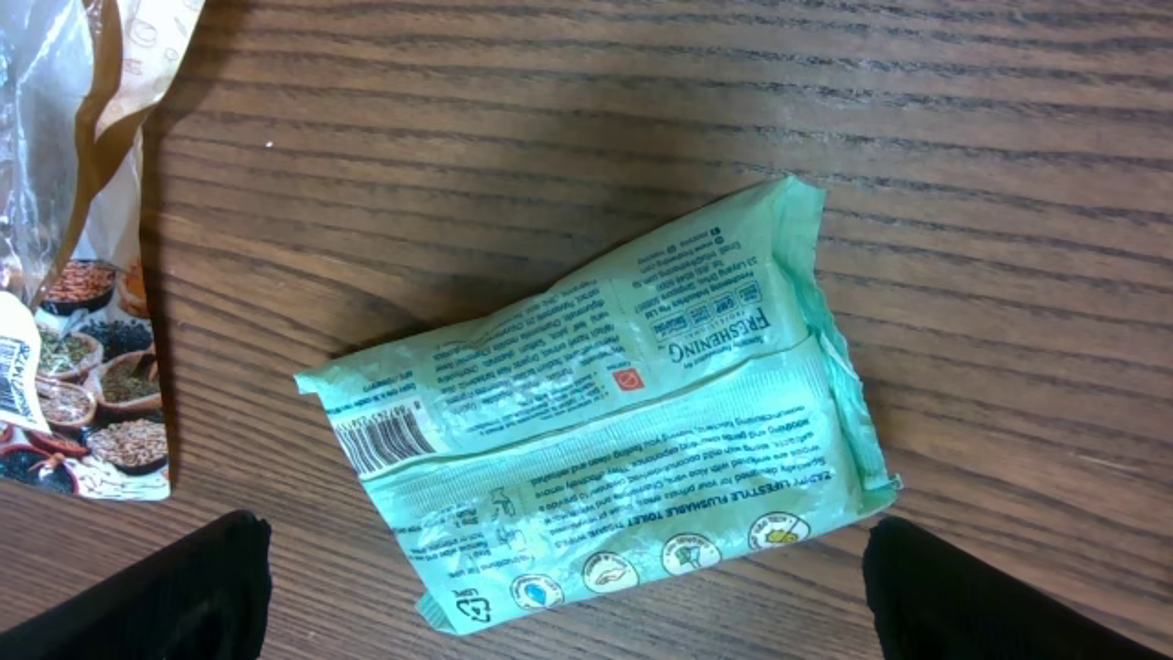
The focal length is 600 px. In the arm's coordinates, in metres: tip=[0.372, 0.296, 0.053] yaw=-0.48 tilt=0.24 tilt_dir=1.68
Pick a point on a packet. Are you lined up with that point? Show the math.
Packet: at (605, 439)
Where the gripper would land: (602, 455)
Offset right in the image ≈ 0.000 m
Offset up in the image ≈ 0.004 m
Image right, in the arm's axes = (cos(yaw), sin(yaw)) = (cos(-0.48), sin(-0.48)) = (0.887, -0.462)
Image up, in the arm's axes = (-sin(yaw), cos(yaw)) = (0.462, 0.887)
Move = offset right × image right + offset up × image up = 0.000 × (0.887, -0.462) + 0.004 × (0.462, 0.887) = (0.002, 0.004) m
New position = tip + move = (0.372, 0.296) + (0.002, 0.004) = (0.374, 0.300) m
Distance to move = √(0.002² + 0.004²) = 0.004 m
Lined up (within 0.02 m)? 0.004 < 0.02, so yes
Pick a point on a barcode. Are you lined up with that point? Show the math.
Barcode: at (380, 439)
Where the gripper would land: (602, 455)
Offset right in the image ≈ -0.051 m
Offset up in the image ≈ 0.000 m
Image right, in the arm's axes = (cos(yaw), sin(yaw)) = (cos(-0.48), sin(-0.48)) = (0.887, -0.462)
Image up, in the arm's axes = (-sin(yaw), cos(yaw)) = (0.462, 0.887)
Move = offset right × image right + offset up × image up = -0.051 × (0.887, -0.462) + 0.000 × (0.462, 0.887) = (-0.045, 0.024) m
New position = tip + move = (0.372, 0.296) + (-0.045, 0.024) = (0.327, 0.320) m
Distance to move = √((-0.045)² + 0.024²) = 0.051 m
Lined up (within 0.02 m)? 0.051 ≥ 0.02, so no
